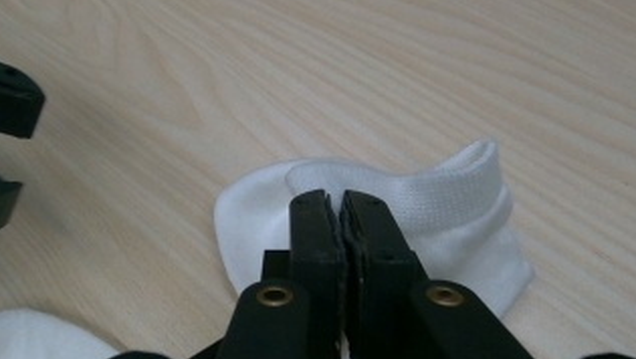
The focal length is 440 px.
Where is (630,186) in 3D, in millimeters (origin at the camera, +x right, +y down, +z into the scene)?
(123, 3, 179)

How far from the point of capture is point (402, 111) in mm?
196

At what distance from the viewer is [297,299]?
0.07 meters

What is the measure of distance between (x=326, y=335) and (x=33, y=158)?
0.549 feet

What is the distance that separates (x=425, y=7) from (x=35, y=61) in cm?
19.6

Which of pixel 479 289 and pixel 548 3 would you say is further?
pixel 548 3

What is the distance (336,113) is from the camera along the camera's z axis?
0.20 metres

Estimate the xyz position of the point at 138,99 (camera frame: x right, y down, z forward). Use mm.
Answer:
(-82, -36, 199)

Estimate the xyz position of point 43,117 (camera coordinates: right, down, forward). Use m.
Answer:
(-0.125, -0.028, 0.194)

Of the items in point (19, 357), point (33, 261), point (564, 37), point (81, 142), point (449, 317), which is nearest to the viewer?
point (449, 317)

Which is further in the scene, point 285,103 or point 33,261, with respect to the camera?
point 285,103

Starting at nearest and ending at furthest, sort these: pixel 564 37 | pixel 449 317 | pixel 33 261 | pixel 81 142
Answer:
1. pixel 449 317
2. pixel 33 261
3. pixel 81 142
4. pixel 564 37

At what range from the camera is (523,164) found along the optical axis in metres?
0.18

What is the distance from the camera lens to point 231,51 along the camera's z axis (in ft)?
0.70

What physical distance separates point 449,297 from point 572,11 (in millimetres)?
214

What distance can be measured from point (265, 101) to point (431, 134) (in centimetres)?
7.4

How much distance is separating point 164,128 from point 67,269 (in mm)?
70

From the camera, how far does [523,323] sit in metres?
0.15

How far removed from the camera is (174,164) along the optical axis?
0.596 ft

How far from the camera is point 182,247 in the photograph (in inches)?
6.44

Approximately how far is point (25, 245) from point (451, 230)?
158 mm

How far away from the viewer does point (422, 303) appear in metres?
0.07

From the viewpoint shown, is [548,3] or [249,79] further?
[548,3]
